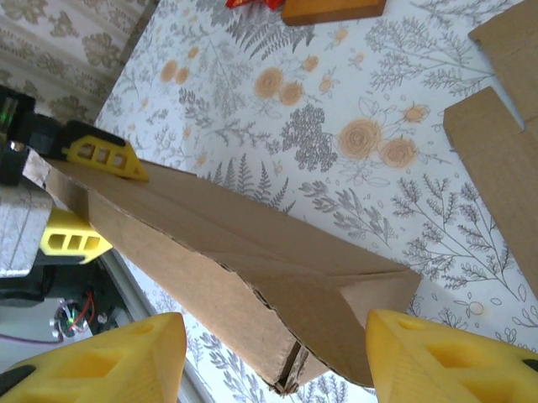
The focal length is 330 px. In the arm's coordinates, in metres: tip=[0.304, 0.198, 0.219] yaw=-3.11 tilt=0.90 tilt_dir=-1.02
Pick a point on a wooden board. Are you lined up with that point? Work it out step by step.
Wooden board: pixel (299, 12)
Going straight down, the gripper lands at: (302, 323)
Offset right in the image ≈ -0.071 m
Offset up in the image ≈ 0.326 m
Image right, in the arm's axes = (cos(yaw), sin(yaw)) = (cos(-3.11), sin(-3.11)) = (-1.000, -0.032)
Image up, in the arm's axes = (-sin(yaw), cos(yaw)) = (0.032, -1.000)
Move = offset right × image right + offset up × image up = -0.071 × (-1.000, -0.032) + 0.326 × (0.032, -1.000) = (0.081, -0.324) m
Goal = tip + move = (0.304, 0.198) + (0.081, -0.324) = (0.385, -0.126) m
Distance to move = √(0.081² + (-0.324)²) = 0.334 m
Lined up (within 0.02 m)? 0.334 ≥ 0.02, so no
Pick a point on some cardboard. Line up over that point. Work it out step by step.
Cardboard: pixel (498, 150)
Going straight down, the gripper lands at: (302, 323)
Offset right in the image ≈ 0.080 m
Offset up in the image ≈ 0.114 m
Image right, in the arm's axes = (cos(yaw), sin(yaw)) = (cos(-3.11), sin(-3.11)) = (-1.000, -0.032)
Image up, in the arm's axes = (-sin(yaw), cos(yaw)) = (0.032, -1.000)
Move = offset right × image right + offset up × image up = 0.080 × (-1.000, -0.032) + 0.114 × (0.032, -1.000) = (-0.076, -0.117) m
Goal = tip + move = (0.304, 0.198) + (-0.076, -0.117) = (0.228, 0.081) m
Distance to move = √((-0.076)² + (-0.117)²) = 0.140 m
Lined up already (within 0.02 m)? 0.140 ≥ 0.02, so no
